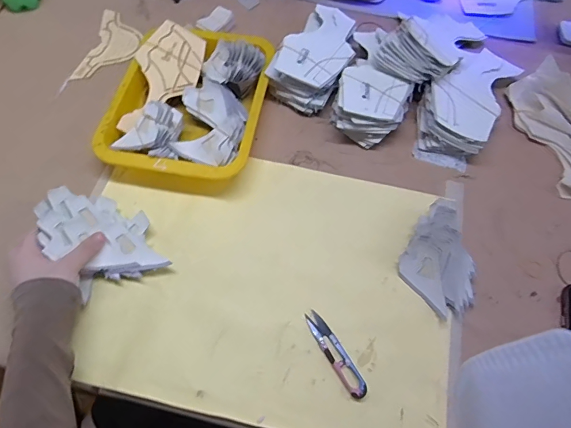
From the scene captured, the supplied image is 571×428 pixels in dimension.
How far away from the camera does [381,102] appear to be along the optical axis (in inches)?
22.70

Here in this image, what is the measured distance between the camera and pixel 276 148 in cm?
58.6

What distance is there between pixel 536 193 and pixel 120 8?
710 mm

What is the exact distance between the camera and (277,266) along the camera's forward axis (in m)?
0.505

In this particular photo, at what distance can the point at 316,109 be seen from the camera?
0.602m

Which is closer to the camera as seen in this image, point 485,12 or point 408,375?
point 408,375

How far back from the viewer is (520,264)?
51.3cm

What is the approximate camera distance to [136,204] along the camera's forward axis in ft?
1.783

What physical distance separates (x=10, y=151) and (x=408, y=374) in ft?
2.059

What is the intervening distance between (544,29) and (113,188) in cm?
73.0

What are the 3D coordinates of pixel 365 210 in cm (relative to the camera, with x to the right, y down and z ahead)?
(10.1, -0.5, 54.6)

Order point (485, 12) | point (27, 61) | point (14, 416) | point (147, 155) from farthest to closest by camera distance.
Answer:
1. point (485, 12)
2. point (27, 61)
3. point (147, 155)
4. point (14, 416)

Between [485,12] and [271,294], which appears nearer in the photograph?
[271,294]

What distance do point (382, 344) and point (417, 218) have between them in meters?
0.164

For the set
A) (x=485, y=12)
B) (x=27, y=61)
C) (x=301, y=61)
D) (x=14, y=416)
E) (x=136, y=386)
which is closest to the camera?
(x=14, y=416)

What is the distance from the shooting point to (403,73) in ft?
1.962

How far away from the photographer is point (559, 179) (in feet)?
1.873

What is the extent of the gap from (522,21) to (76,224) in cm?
77.0

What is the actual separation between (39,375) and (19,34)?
571 mm

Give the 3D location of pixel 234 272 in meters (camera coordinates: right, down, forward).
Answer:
(-0.059, 0.069, 0.503)

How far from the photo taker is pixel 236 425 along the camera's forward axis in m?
0.423

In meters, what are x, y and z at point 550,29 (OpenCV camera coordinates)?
(0.445, -0.310, 0.723)
